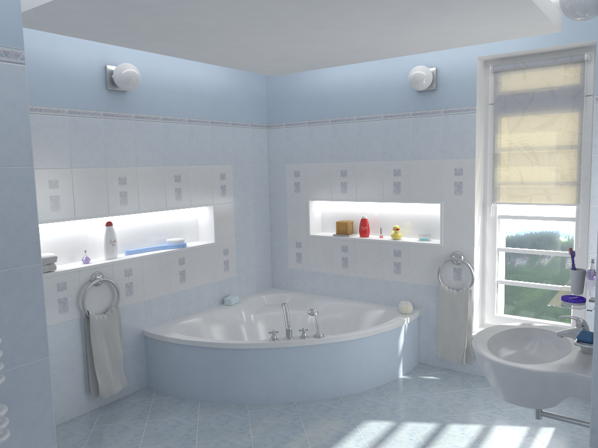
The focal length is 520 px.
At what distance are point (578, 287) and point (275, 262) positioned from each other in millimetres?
3301

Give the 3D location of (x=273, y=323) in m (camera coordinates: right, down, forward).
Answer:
(-0.23, 0.88, 4.56)

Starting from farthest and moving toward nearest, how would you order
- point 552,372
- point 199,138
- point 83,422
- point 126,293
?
point 199,138
point 126,293
point 83,422
point 552,372

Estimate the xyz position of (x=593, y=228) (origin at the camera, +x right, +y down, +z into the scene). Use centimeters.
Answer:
(195, 3, 343)

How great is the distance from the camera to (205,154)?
4.33 m

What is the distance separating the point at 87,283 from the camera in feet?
11.5

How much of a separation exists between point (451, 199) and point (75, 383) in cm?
299

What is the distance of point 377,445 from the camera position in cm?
304

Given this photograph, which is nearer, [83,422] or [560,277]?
[83,422]

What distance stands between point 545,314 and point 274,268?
2425mm

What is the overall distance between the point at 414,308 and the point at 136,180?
2411 millimetres

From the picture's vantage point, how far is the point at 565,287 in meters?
2.19

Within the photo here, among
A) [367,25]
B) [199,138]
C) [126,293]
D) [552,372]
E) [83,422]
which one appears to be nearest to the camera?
[552,372]

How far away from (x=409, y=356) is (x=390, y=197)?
4.23ft

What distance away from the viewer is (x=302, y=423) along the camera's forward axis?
333cm

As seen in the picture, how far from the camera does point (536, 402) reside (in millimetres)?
2072

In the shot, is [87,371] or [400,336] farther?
[400,336]

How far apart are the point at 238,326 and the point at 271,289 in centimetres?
75

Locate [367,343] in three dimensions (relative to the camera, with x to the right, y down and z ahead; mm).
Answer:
(493, 865, 3753)

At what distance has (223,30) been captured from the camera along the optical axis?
9.38ft

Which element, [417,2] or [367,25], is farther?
[367,25]

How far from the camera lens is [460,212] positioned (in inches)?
155

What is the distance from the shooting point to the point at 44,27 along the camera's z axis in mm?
2712
